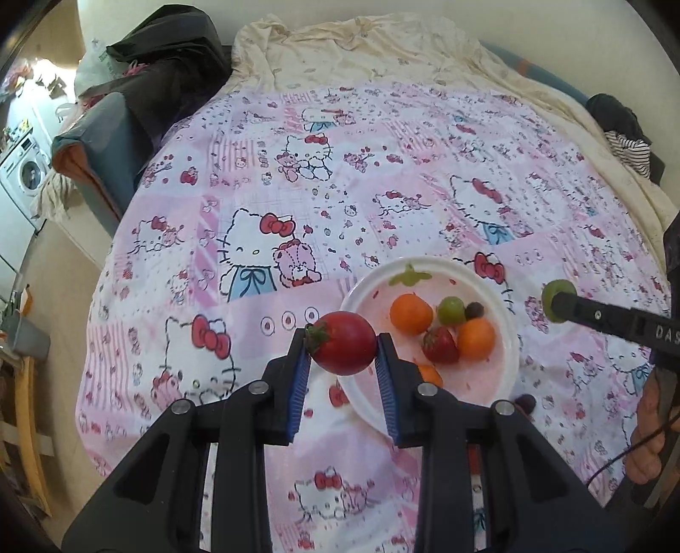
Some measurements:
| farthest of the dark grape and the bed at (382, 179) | bed |
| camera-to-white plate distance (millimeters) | 223 |
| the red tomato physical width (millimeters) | 29 |
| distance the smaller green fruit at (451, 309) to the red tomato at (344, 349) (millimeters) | 190 |
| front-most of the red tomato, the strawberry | red tomato |
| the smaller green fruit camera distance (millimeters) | 255 |
